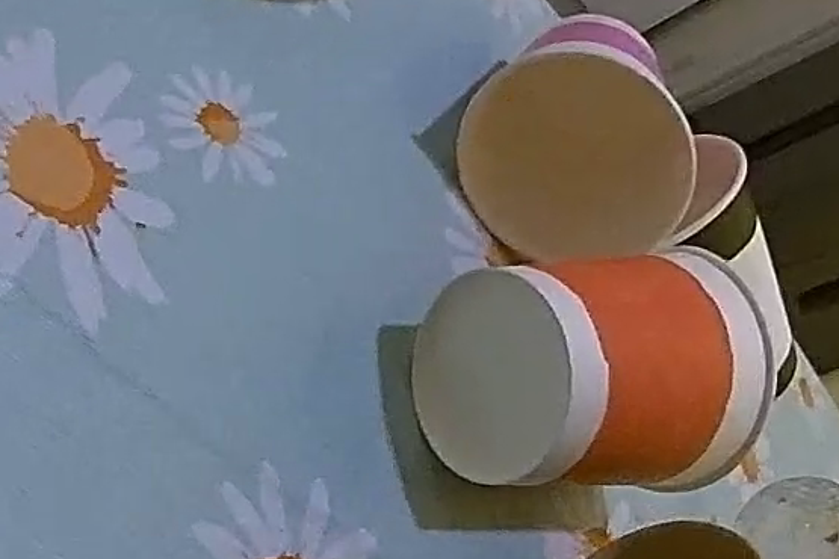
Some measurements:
Would you be wrong to say the orange-sleeved cup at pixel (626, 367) is in neither the centre nor the left of the picture?
no
Starting from the middle of the photo, should the arm slide right or left to touch the orange-sleeved cup?
right
